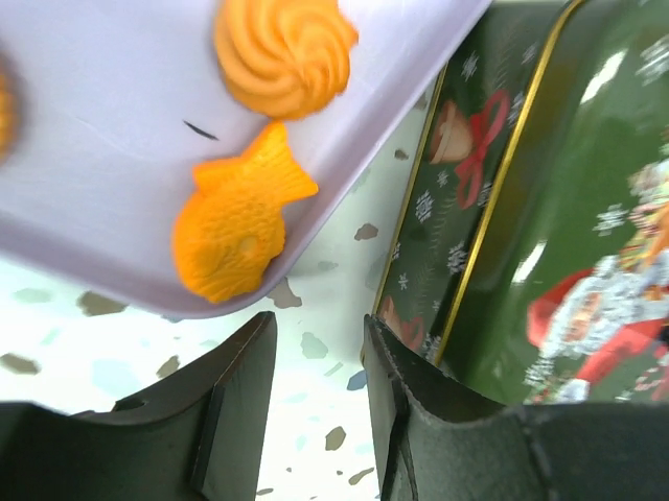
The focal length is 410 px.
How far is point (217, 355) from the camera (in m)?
0.100
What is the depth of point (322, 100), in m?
0.124
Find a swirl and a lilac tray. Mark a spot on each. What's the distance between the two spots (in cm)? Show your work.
Swirl: at (282, 49), depth ≈ 11.0 cm
Lilac tray: at (115, 73), depth ≈ 11.3 cm
Offset in the image plane ≈ 4.8 cm
Depth offset = 11.3 - 11.0 = 0.3 cm
Total distance = sqrt(offset in the image plane^2 + depth offset^2) = sqrt(4.8^2 + 0.3^2) = 4.8 cm
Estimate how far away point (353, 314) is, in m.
0.187
